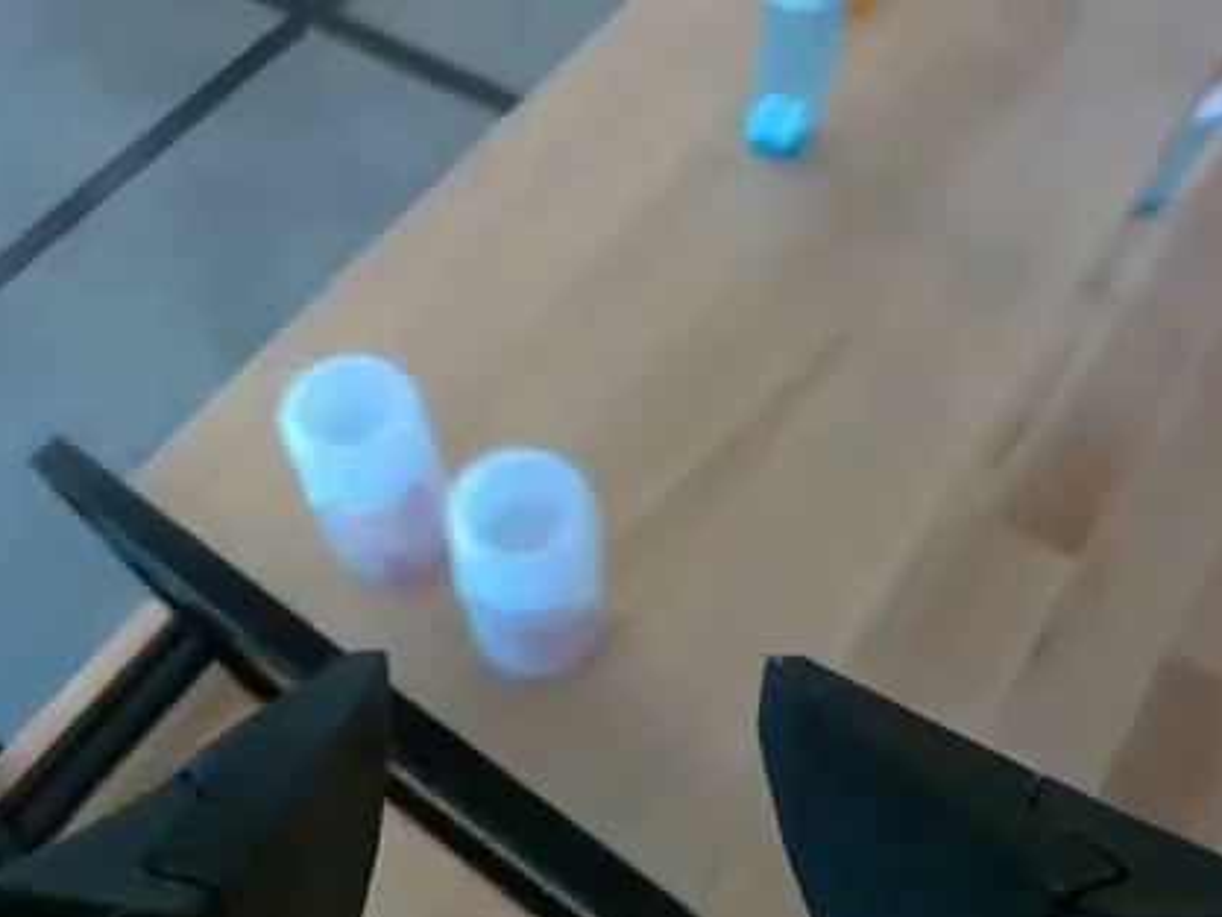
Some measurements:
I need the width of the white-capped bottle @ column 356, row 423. 3.2 cm.
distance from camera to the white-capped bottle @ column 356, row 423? 21.8 cm.
